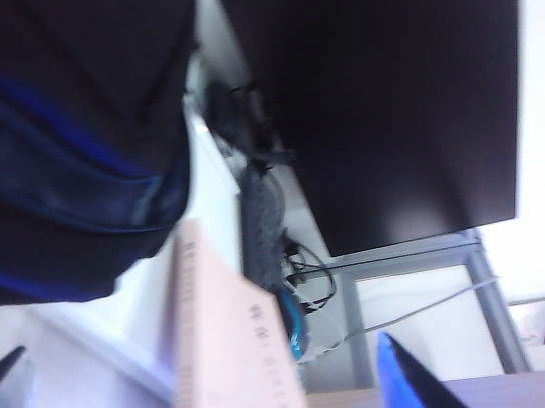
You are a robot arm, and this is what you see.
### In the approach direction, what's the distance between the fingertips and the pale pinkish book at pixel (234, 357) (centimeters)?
about 18.4cm

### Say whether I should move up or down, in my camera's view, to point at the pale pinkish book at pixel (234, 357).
down

